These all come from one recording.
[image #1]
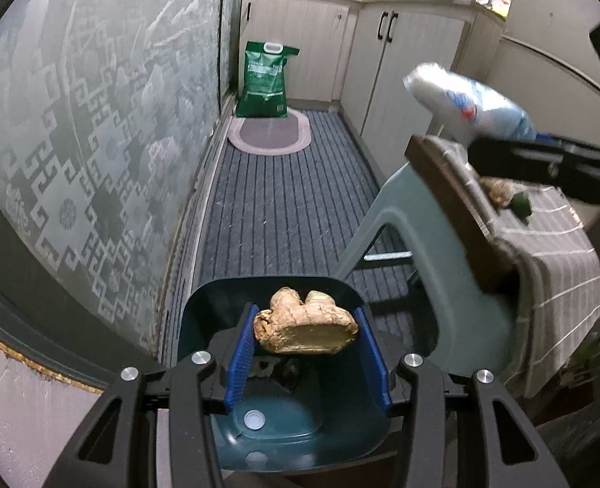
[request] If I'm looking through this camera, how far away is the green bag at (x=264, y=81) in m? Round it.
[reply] 1.06 m
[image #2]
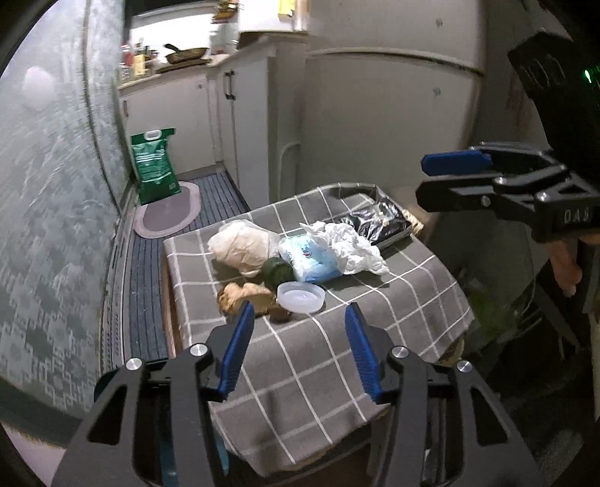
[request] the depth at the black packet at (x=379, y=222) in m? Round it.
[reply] 0.24 m
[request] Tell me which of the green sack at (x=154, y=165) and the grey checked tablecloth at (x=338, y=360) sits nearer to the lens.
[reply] The grey checked tablecloth
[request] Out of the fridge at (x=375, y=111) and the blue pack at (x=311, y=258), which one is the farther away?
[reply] The fridge
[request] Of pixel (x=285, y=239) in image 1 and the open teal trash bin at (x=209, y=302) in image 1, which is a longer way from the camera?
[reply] Pixel (x=285, y=239) in image 1
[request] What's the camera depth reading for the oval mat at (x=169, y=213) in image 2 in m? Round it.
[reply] 1.06 m
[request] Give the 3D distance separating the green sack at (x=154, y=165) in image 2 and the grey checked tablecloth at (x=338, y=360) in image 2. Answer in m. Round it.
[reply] 1.34 m
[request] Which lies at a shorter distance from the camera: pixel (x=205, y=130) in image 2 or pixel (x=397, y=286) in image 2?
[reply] Pixel (x=397, y=286) in image 2
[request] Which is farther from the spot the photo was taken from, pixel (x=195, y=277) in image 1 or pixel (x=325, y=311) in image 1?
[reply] Pixel (x=195, y=277) in image 1
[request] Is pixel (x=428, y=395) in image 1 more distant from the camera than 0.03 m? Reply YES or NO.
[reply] YES
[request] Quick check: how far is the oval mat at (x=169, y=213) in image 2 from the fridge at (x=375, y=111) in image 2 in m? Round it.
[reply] 1.10 m
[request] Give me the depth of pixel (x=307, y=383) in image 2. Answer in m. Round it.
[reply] 0.15 m
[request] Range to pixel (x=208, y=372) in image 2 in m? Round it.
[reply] 0.07 m
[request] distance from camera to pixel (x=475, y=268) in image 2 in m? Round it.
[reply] 0.51 m
